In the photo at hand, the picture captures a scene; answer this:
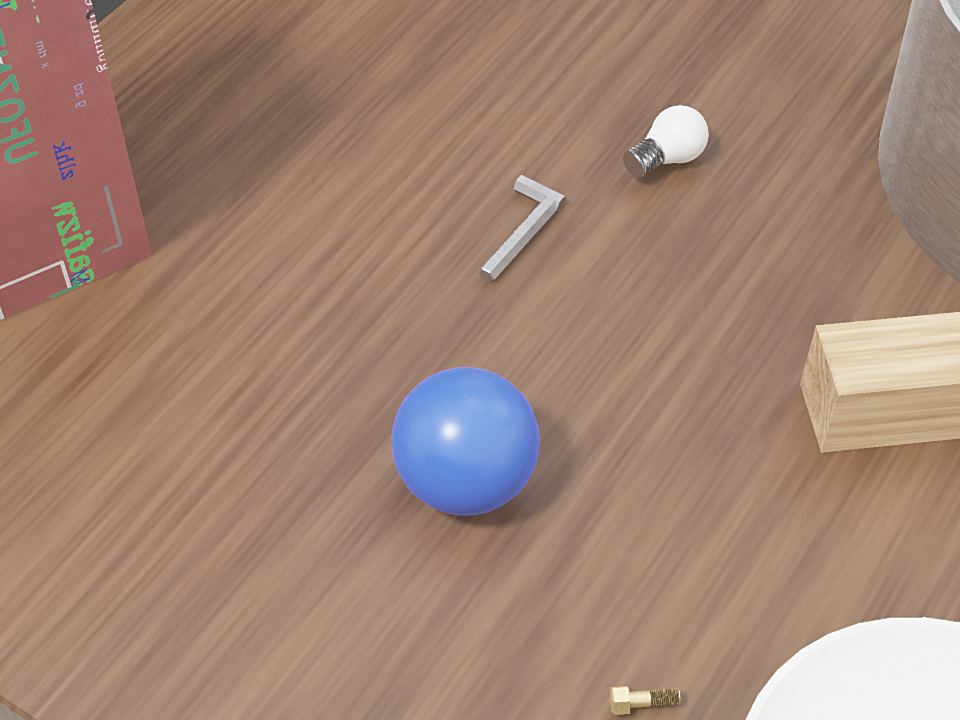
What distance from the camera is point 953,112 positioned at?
65.1 centimetres

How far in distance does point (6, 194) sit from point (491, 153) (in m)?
0.226

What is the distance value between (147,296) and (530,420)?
194mm

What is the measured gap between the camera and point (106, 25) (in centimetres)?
80.2

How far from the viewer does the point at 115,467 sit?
640 millimetres

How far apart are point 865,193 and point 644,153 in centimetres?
10.5

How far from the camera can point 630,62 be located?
78.7cm

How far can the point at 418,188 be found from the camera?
734 millimetres

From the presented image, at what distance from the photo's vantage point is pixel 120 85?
77.5 cm

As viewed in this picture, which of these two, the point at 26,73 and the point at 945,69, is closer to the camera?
the point at 26,73

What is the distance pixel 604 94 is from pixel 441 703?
0.328m

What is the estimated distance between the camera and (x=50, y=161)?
0.638m

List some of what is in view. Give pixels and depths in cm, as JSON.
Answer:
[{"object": "hex key", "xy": [527, 227], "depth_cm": 71.0}, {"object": "ball", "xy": [465, 441], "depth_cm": 58.5}]

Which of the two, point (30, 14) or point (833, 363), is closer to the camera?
point (30, 14)

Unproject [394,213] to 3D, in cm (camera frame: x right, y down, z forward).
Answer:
(-3.9, -6.6, 72.5)

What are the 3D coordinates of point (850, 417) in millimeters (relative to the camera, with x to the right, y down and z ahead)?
(145, 23, 627)

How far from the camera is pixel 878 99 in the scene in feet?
2.531
